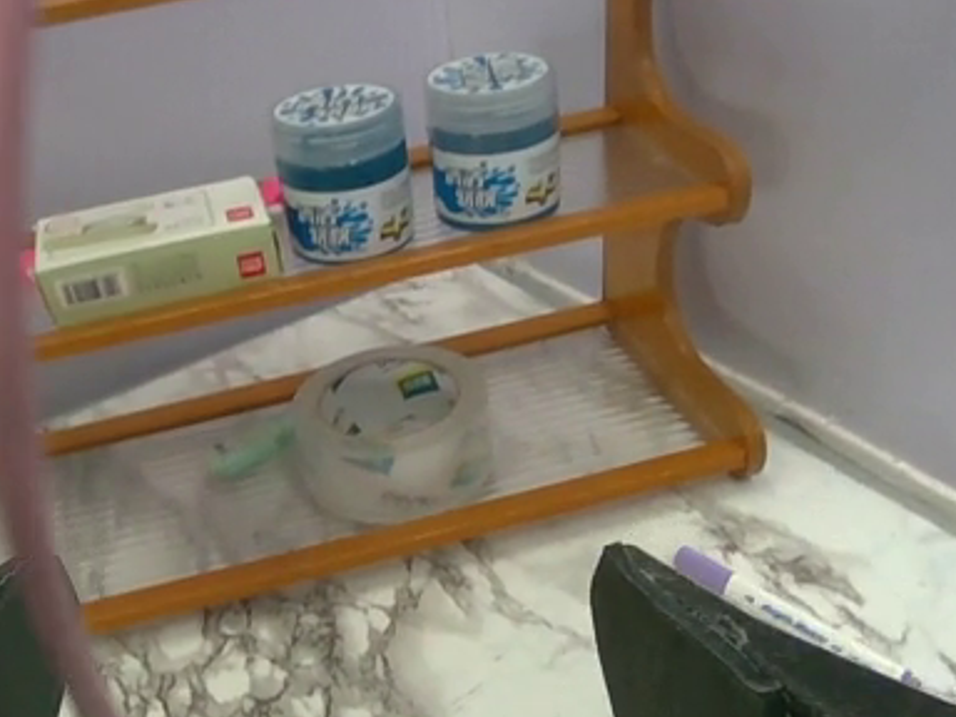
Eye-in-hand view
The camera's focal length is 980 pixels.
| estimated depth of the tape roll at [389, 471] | 51.7 cm. |
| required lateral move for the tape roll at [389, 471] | Right. |
